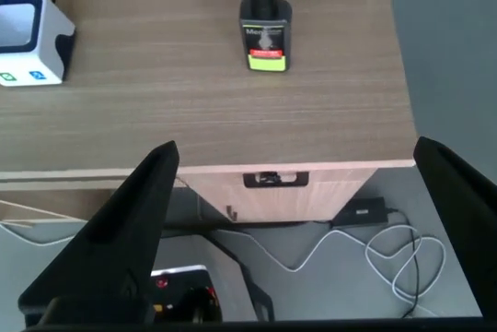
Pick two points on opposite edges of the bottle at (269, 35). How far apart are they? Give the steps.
Physical size ≈ 6.1 cm
Endpoints: (242, 35), (290, 35)
Size in the image = 290 − 242 = 48 px
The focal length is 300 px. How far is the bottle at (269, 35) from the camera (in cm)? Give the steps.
Distance = focal length × physical size / size in the image = 300 × 6.1 / 48 = 38.1 cm
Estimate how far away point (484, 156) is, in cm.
115.7
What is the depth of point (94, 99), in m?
0.45
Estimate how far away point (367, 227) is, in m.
1.08
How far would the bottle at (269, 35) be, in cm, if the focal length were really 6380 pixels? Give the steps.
Distance = focal length × physical size / size in the image = 6380 × 6.1 / 48 = 810.8 cm
